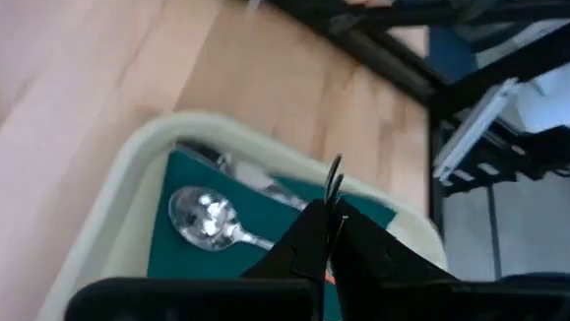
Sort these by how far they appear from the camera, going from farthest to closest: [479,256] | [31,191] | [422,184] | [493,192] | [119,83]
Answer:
[493,192], [479,256], [422,184], [119,83], [31,191]

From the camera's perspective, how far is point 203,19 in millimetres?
318

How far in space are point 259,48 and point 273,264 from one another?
31.5 centimetres

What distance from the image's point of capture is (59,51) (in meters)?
0.241

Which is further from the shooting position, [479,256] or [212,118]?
[479,256]

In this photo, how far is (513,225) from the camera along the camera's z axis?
6.557ft

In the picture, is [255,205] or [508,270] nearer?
[255,205]

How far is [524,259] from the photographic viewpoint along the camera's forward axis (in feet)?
6.372

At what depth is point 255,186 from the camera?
0.915 ft

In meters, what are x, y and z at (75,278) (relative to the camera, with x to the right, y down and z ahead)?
(-0.125, 0.070, 0.189)

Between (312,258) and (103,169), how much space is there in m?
0.215

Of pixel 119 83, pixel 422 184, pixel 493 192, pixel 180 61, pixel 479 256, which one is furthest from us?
pixel 493 192

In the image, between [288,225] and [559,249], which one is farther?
[559,249]

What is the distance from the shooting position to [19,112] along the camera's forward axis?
0.708 feet

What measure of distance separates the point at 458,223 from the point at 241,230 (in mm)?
1786

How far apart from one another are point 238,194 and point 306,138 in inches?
4.14

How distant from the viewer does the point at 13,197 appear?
0.200 metres

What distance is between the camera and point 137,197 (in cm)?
23.2

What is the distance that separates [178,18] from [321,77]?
0.549 ft

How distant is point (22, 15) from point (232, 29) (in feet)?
0.575

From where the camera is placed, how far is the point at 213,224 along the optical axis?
24.1 centimetres

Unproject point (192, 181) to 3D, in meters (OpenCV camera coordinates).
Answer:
(-0.073, 0.017, 0.251)

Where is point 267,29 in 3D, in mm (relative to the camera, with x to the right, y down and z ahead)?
(-20, -148, 356)
